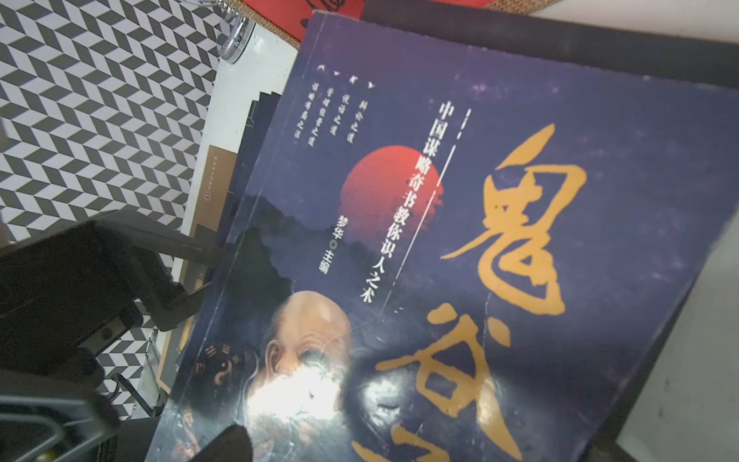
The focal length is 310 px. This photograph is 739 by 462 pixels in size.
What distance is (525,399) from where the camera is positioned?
0.074 metres

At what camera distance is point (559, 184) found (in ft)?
0.275

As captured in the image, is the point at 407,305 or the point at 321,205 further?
the point at 321,205

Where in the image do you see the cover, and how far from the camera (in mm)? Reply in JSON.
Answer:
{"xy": [471, 260], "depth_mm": 91}

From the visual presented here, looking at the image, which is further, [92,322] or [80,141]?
[80,141]

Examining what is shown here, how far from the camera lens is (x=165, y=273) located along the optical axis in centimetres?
16.4

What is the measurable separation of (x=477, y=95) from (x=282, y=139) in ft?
0.273

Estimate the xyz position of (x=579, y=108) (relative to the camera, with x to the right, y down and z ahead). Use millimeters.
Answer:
(56, -30, 86)

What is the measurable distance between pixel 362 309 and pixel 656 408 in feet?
0.335

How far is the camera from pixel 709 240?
0.066 meters

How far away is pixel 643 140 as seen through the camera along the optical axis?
0.254 ft

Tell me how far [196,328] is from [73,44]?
659mm

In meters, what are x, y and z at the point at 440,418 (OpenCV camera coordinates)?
(0.020, 0.049, 0.084)

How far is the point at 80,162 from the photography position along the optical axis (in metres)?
0.563

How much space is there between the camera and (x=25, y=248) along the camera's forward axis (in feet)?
0.418

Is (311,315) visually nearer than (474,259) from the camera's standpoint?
No

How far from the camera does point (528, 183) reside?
0.088 m

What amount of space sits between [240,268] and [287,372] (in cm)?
5.0
